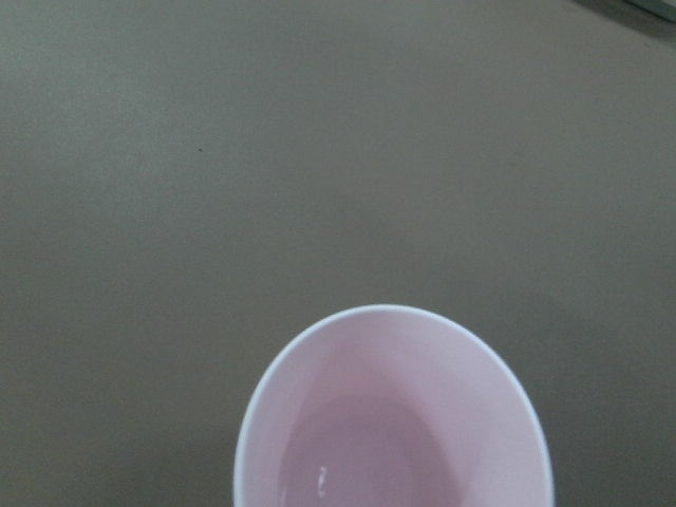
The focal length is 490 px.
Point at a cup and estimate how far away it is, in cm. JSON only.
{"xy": [393, 423], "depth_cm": 18.2}
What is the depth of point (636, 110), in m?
0.293
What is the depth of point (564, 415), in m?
0.205
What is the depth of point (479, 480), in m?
0.155
